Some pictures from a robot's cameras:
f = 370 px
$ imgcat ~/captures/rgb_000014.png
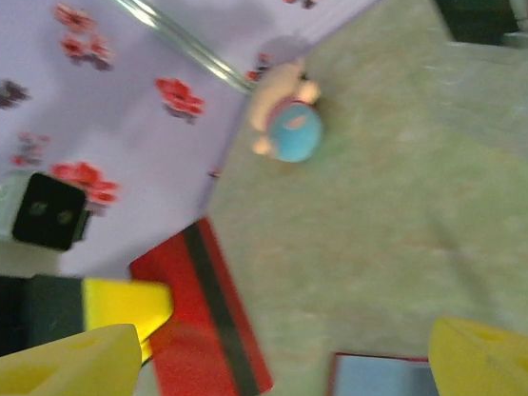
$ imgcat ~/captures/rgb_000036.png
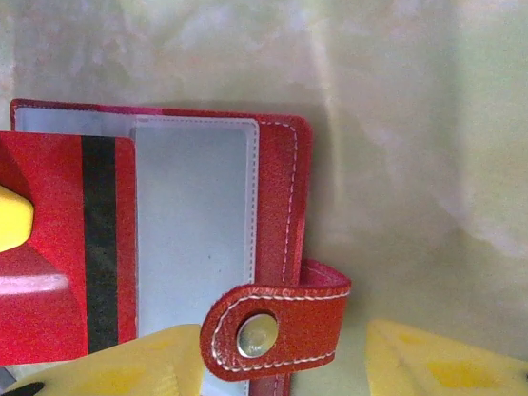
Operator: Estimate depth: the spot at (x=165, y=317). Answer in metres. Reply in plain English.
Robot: It's roughly 0.132 m from the lens.
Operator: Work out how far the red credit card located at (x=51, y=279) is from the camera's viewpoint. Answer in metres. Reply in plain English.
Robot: Roughly 0.133 m.
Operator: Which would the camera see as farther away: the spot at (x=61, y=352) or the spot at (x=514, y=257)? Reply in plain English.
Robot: The spot at (x=61, y=352), I'd say.
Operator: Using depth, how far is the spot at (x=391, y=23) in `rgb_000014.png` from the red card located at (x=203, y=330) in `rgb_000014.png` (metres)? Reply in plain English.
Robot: I'd say 0.526 m.
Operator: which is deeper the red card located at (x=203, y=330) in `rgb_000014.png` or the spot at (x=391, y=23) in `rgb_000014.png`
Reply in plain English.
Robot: The spot at (x=391, y=23) in `rgb_000014.png` sits farther back.
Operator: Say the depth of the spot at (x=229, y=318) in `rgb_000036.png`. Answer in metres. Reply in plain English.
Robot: Depth: 0.086 m.
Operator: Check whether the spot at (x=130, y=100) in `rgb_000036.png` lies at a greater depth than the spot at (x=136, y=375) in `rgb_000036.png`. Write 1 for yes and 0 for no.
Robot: 1
